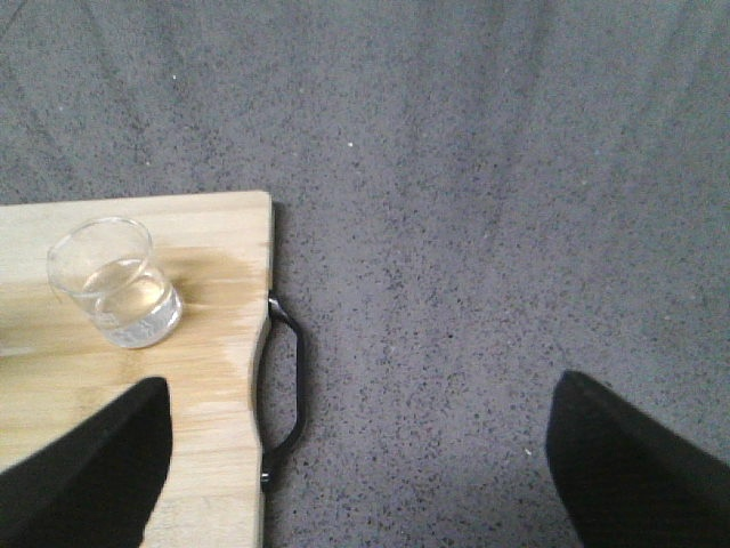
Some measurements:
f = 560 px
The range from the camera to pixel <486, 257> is 36.5 centimetres.
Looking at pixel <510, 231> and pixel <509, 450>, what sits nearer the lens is pixel <509, 450>.
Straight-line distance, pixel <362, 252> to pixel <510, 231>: 10.2 centimetres.
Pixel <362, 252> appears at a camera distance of 36.9 centimetres.
